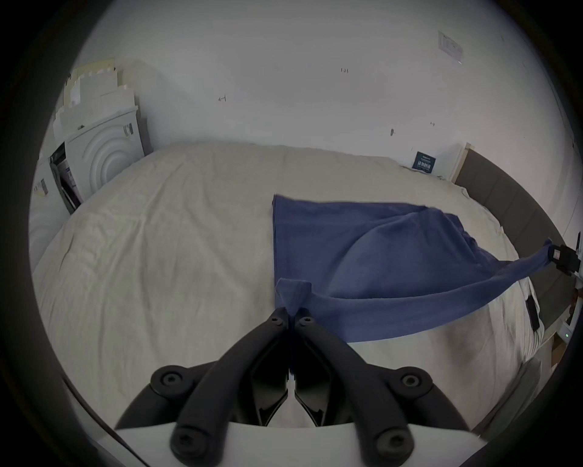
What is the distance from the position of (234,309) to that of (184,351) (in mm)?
96

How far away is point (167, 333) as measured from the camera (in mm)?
174

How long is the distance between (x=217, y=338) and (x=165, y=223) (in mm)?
281

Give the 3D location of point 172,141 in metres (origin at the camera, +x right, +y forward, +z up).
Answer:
(-0.812, 0.873, 0.630)

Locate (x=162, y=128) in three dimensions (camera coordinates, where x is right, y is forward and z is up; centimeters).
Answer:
(-87.8, 80.1, 71.8)

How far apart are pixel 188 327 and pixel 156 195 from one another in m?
0.415

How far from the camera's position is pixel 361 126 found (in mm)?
792

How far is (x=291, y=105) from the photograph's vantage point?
75.0 centimetres

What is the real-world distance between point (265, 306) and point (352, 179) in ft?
1.642

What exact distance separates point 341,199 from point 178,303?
1.409 ft

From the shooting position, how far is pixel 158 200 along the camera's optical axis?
38.1 cm

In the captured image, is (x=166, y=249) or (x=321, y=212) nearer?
(x=166, y=249)

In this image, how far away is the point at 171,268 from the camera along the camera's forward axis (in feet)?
0.815

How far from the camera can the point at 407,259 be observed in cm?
29.1

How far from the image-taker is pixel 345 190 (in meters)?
0.487

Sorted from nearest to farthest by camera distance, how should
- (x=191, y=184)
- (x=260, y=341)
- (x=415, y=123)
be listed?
(x=260, y=341) → (x=191, y=184) → (x=415, y=123)

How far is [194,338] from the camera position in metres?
0.179

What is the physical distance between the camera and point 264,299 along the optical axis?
0.235 metres

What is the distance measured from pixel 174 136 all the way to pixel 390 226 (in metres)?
1.289

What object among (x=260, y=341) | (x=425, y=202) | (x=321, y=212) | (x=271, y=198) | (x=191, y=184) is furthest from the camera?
(x=425, y=202)

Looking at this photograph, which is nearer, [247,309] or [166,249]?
[247,309]

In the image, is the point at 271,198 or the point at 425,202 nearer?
the point at 271,198

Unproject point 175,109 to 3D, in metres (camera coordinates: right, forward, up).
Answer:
(-0.729, 0.730, 0.780)
